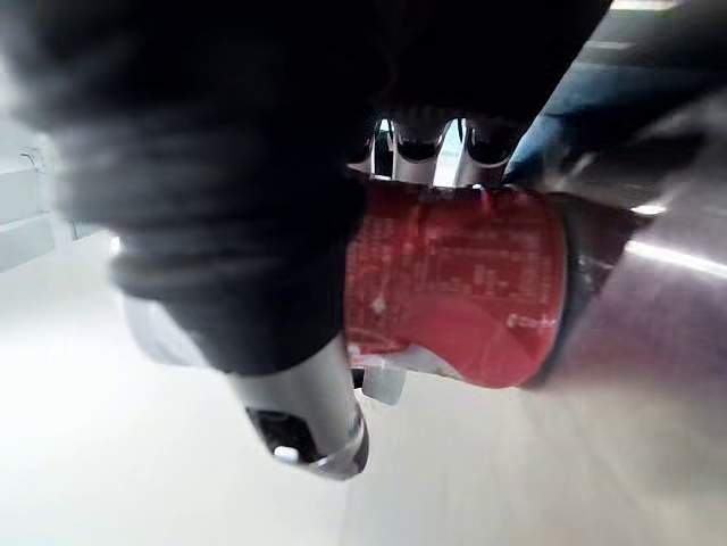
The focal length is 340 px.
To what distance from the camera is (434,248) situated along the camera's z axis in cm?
9.7

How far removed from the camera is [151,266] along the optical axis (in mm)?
56

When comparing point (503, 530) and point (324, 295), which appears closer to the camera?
point (324, 295)

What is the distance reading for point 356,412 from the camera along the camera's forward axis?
9.2cm

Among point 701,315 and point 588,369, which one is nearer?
point 701,315

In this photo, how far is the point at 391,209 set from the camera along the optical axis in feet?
0.33

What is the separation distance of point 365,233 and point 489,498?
0.15 m

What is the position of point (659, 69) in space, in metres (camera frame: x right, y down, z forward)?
(0.079, -0.056, 0.087)

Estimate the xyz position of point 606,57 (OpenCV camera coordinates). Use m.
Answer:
(0.071, -0.064, 0.096)

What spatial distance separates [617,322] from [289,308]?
94 millimetres

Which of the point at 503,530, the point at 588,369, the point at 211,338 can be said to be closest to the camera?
the point at 211,338

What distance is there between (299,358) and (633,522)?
0.307ft

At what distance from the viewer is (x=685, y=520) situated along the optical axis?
0.07 meters

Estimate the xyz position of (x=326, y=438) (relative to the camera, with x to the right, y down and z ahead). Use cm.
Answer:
(-0.7, 3.7, 8.4)

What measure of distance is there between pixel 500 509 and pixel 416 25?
0.586ft

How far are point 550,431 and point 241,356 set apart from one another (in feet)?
0.38

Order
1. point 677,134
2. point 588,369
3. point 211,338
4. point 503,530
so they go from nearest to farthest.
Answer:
point 211,338 → point 677,134 → point 588,369 → point 503,530

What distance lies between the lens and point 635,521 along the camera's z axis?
84 mm

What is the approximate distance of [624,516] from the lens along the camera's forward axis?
0.09 m

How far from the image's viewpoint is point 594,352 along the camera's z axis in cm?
10.5

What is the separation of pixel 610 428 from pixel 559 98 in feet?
0.39

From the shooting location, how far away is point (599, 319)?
0.10 meters
